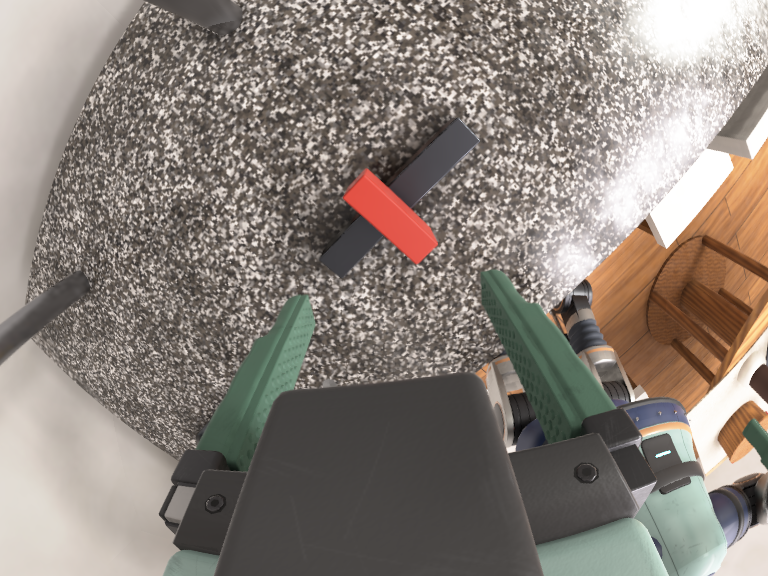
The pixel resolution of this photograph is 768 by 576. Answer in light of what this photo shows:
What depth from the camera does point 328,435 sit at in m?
0.041

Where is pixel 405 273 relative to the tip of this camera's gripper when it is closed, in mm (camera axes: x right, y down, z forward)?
(21, -23, 279)

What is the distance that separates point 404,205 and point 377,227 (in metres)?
0.047

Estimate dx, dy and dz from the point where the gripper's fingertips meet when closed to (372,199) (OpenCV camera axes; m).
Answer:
(-0.016, -0.085, 0.148)

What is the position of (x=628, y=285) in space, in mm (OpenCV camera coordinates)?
(1208, -12, 1491)

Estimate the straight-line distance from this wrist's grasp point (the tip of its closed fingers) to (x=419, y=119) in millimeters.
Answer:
279

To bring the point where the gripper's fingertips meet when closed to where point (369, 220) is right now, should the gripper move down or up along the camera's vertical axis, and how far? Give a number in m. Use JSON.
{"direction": "up", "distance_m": 0.067}

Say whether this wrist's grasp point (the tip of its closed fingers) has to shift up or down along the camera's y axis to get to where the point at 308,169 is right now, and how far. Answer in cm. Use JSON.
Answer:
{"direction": "up", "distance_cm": 14.1}

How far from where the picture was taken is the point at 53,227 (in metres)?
0.403

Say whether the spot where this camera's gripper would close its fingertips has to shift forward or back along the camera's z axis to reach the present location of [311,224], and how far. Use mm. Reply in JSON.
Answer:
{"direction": "forward", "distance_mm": 250}

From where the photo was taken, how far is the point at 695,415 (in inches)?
34.75

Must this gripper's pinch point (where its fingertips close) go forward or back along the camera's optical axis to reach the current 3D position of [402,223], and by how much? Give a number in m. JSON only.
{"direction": "forward", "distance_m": 0.158}

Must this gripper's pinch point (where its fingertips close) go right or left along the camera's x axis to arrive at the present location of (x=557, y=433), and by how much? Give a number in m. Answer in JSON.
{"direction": "right", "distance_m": 0.039}

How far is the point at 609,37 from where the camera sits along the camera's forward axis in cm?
31.1

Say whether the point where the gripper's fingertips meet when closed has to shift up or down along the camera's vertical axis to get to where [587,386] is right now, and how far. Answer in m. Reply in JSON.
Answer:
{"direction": "down", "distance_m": 0.021}

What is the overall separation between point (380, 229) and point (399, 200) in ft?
0.156

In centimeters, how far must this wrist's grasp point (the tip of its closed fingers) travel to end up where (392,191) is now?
22.8

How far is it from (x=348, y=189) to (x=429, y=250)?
0.096 meters

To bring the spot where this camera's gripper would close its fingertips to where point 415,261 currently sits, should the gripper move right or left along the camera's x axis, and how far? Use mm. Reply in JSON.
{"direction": "right", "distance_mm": 25}

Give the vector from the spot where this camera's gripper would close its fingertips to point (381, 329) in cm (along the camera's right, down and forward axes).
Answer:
(-0.9, 5.1, 31.3)
